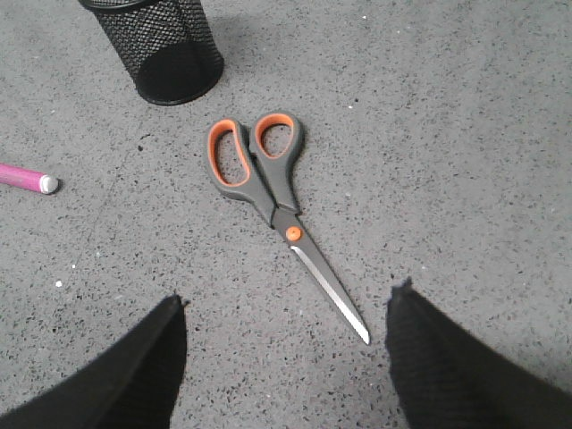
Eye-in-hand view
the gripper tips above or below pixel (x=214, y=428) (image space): Above.
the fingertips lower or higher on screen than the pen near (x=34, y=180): Lower.
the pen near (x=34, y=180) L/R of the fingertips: Left.
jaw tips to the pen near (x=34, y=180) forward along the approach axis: 9.1 inches.
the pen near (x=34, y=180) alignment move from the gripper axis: 7.7 inches to the left, 1.2 inches down.
